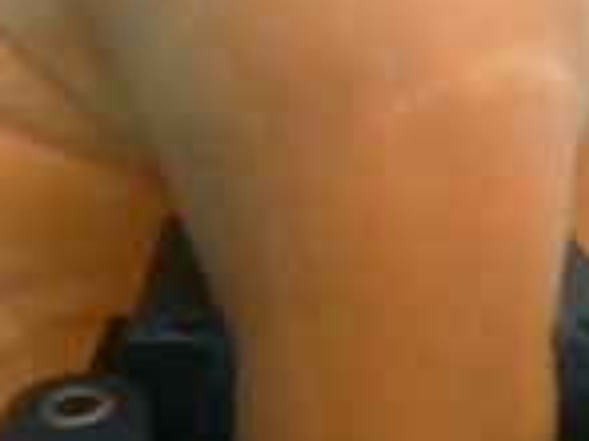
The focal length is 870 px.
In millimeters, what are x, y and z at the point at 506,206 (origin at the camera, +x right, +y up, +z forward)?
(18, 1, 76)

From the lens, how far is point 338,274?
0.075 m

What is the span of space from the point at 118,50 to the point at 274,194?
0.91 inches

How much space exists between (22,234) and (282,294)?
38 millimetres

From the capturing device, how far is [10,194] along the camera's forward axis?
9.8 centimetres

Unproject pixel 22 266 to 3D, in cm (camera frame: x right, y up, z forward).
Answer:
(-3.2, -0.5, 10.1)

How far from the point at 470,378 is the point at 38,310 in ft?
0.180

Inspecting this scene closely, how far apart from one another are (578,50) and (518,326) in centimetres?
2.9

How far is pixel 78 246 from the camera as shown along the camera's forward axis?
0.102m

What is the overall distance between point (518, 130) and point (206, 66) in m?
0.028

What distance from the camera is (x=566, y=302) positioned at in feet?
0.283

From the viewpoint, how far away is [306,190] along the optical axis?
0.246 feet

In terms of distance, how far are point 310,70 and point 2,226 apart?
0.045 meters

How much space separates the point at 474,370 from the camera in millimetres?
75

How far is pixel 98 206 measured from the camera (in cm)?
10.0

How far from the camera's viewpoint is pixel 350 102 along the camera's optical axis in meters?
0.074

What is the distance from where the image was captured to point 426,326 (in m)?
0.075

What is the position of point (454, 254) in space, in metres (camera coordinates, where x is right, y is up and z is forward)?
(0.014, -0.003, 0.075)
